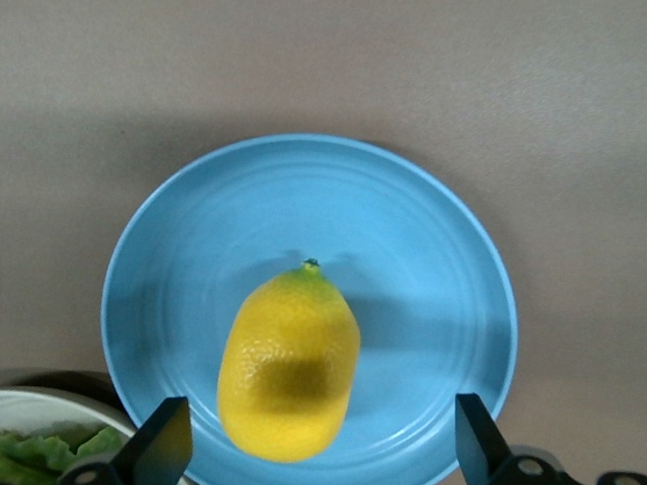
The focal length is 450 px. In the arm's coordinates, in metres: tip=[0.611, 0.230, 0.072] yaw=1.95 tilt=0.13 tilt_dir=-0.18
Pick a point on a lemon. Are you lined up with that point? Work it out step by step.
Lemon: at (287, 369)
Spot straight below the gripper: (328, 378)
Offset right in the image ≈ -0.015 m
Offset up in the image ≈ 0.005 m
Image right, in the arm's axes = (cos(yaw), sin(yaw)) = (cos(1.95), sin(1.95)) = (-0.370, 0.929)
Image up, in the arm's axes = (-sin(yaw), cos(yaw)) = (-0.929, -0.370)
Move = offset right × image right + offset up × image up = -0.015 × (-0.370, 0.929) + 0.005 × (-0.929, -0.370) = (0.001, -0.016) m
New position = tip + move = (0.611, 0.230) + (0.001, -0.016) = (0.612, 0.214) m
Length of the move = √(0.001² + (-0.016)²) = 0.016 m
Lined up (within 0.02 m)? 0.016 < 0.02, so yes
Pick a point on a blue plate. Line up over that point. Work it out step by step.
Blue plate: at (266, 203)
Spot straight below the gripper: (328, 378)
Offset right in the image ≈ -0.034 m
Offset up in the image ≈ 0.063 m
Image right, in the arm's axes = (cos(yaw), sin(yaw)) = (cos(1.95), sin(1.95)) = (-0.370, 0.929)
Image up, in the arm's axes = (-sin(yaw), cos(yaw)) = (-0.929, -0.370)
Move = offset right × image right + offset up × image up = -0.034 × (-0.370, 0.929) + 0.063 × (-0.929, -0.370) = (-0.046, -0.055) m
New position = tip + move = (0.611, 0.230) + (-0.046, -0.055) = (0.565, 0.175) m
Length of the move = √((-0.046)² + (-0.055)²) = 0.072 m
Lined up to begin with (within 0.02 m)? 0.072 ≥ 0.02, so no
